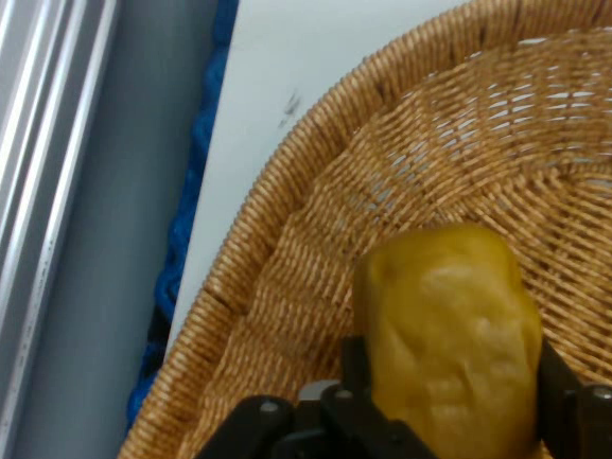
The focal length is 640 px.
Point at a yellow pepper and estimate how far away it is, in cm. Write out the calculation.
Location: (447, 317)
Edge pixels: (370, 362), (541, 339)
Apparent size = √((541 - 370)² + (362 - 339)²) = 173 px
True size ≈ 4.3 cm
Distance from the camera = focal length × true size / apparent size = 640 × 4.3 / 173 = 15.9 cm
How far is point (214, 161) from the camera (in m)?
0.330
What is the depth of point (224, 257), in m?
0.233
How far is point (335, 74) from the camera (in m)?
0.323
